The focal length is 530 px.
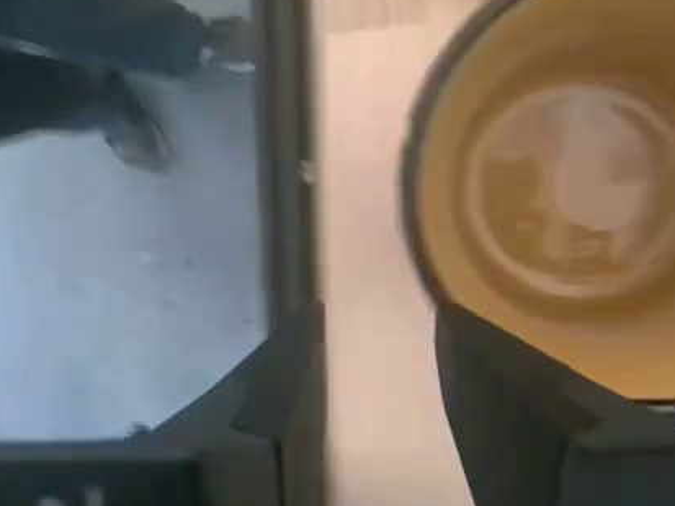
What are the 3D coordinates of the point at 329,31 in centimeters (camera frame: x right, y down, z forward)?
(-0.4, -9.6, 22.7)

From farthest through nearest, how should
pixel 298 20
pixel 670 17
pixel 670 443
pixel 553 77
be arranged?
1. pixel 298 20
2. pixel 553 77
3. pixel 670 17
4. pixel 670 443

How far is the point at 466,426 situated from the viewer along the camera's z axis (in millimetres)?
94

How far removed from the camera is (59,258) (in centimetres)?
93.3

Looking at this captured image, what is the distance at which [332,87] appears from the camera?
228mm

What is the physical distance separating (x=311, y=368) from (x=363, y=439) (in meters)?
0.176

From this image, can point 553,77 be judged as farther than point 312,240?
No

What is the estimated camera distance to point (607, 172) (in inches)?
7.93

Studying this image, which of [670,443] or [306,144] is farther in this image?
[306,144]

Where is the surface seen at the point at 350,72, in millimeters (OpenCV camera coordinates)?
(6, -77, 226)

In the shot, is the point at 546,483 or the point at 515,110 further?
the point at 515,110

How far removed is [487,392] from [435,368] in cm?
14.8

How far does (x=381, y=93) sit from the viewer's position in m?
0.223

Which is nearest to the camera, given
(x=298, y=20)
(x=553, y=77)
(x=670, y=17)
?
(x=670, y=17)

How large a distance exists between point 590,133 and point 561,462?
17.0cm

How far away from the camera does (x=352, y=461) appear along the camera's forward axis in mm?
240

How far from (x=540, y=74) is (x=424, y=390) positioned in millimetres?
135

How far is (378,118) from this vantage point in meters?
0.224

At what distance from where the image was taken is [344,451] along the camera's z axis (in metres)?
0.241

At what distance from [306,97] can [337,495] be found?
0.181m

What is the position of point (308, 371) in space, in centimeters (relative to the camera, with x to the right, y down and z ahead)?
(-0.4, 1.7, 7.4)

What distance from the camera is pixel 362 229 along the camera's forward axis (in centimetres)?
23.0

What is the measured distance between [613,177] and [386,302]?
10.2 centimetres
